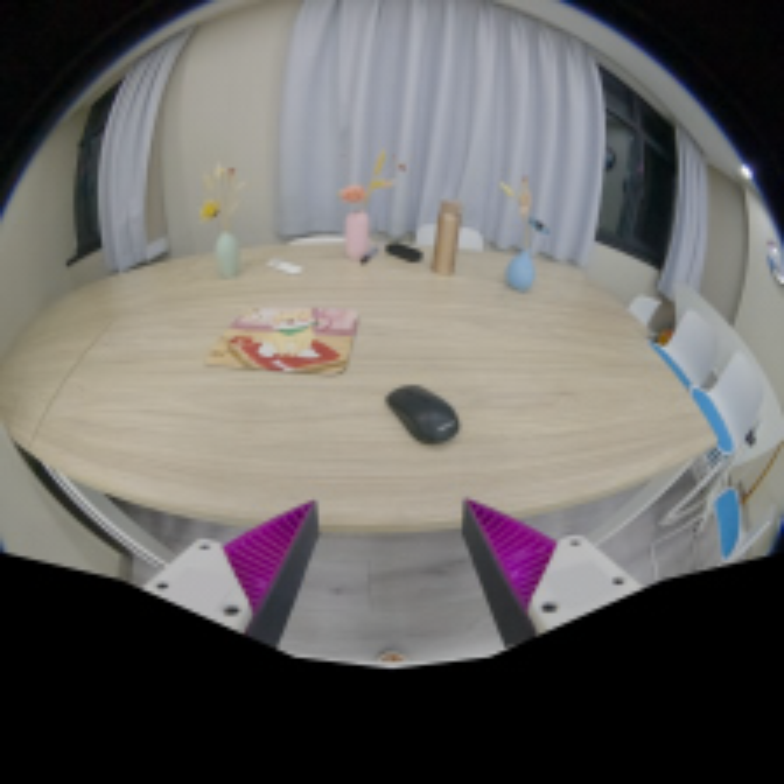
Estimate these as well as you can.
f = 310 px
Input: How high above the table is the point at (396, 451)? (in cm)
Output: 0 centimetres.
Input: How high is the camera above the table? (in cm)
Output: 30 centimetres.
